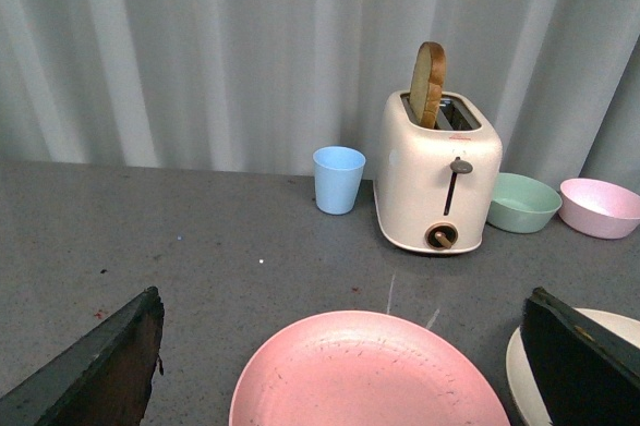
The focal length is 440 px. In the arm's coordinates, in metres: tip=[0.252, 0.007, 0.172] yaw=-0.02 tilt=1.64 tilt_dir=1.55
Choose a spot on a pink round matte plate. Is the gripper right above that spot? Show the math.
Pink round matte plate: at (373, 397)
Going straight down, the gripper lands: below the image
Gap right in the image ~ 0.065 m
Gap up in the image ~ 0.201 m
Image right, in the arm's axes = (cos(yaw), sin(yaw)) = (cos(-0.02), sin(-0.02)) = (1.000, -0.020)
Image up, in the arm's axes = (-sin(yaw), cos(yaw)) = (0.020, 1.000)
Move = gap right * image right + gap up * image up = 0.065 * (1.000, -0.020) + 0.201 * (0.020, 1.000) = (0.069, 0.200) m
New position = tip + move = (0.252, 0.007) + (0.069, 0.200) = (0.321, 0.207) m
Distance to move = sqrt(0.069**2 + 0.200**2) = 0.212 m
Lined up (within 0.02 m)? 0.212 >= 0.02, so no
